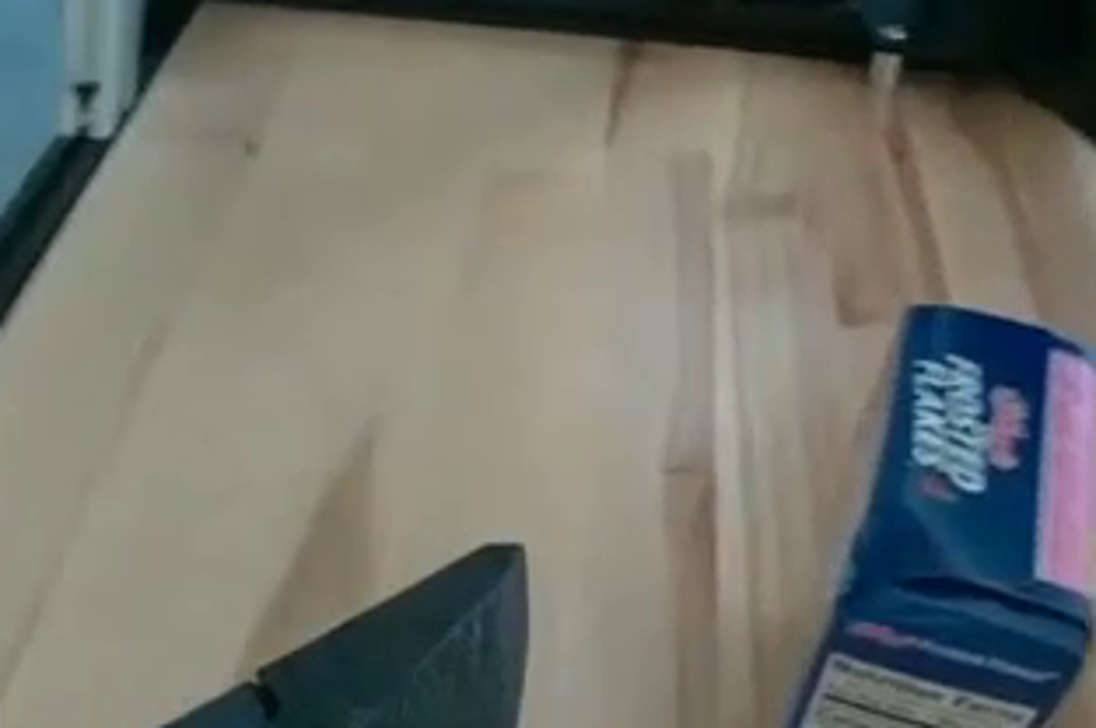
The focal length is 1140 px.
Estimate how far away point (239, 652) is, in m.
0.291
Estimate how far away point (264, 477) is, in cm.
32.9
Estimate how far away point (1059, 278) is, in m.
0.439
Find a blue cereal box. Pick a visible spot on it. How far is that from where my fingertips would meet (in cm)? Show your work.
Where the fingertips would meet: at (826, 569), depth ≈ 10.9 cm
Blue cereal box: at (954, 642), depth ≈ 18.6 cm
Forward = object depth - fingertip depth = 18.6 - 10.9 = 7.7 cm
Right of the fingertips ≈ 2.8 cm
Down from the fingertips ≈ 2.5 cm
Distance = sqrt(forward^2 + right^2 + down^2) = sqrt(7.7^2 + 2.8^2 + 2.5^2) = 8.6 cm
